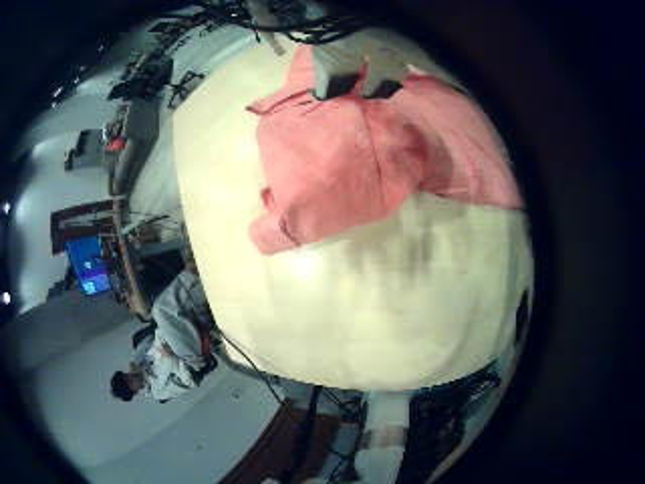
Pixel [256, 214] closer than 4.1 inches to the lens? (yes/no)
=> No.
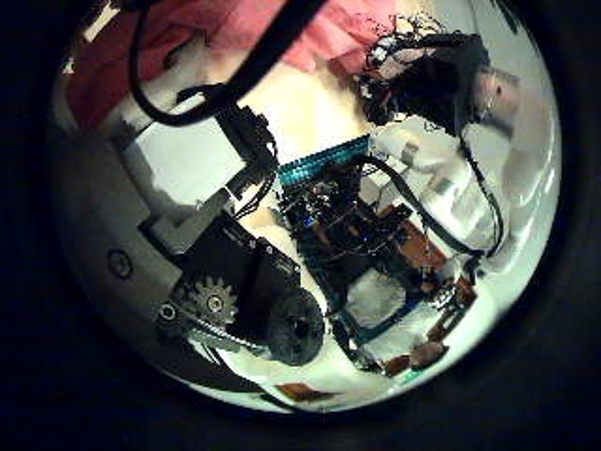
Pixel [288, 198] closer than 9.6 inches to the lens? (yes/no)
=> No.
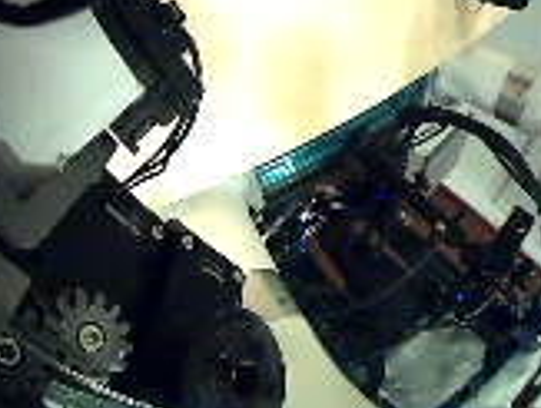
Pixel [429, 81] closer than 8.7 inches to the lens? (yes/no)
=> No.
